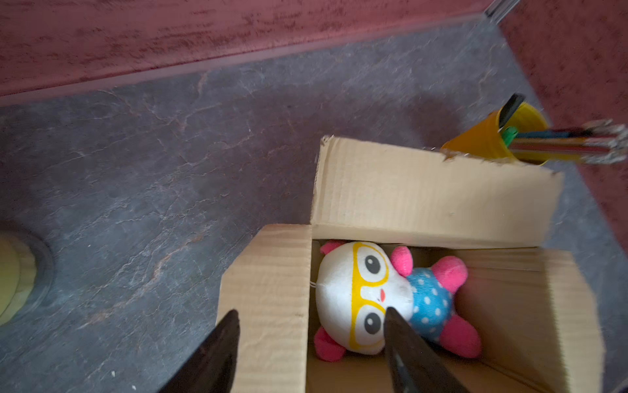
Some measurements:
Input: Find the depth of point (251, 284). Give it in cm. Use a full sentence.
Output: Point (251, 284) sits 15.7 cm from the camera.
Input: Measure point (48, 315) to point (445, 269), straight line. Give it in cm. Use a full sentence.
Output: From point (48, 315) to point (445, 269) it is 49.6 cm.
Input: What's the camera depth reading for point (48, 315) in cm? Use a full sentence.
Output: From the lens, point (48, 315) is about 26.7 cm away.
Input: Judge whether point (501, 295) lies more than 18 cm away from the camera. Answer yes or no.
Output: yes
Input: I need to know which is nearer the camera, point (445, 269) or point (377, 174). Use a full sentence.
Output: Checking point (445, 269) against point (377, 174), the one with less depth is point (377, 174).
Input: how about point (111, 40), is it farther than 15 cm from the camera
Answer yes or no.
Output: yes
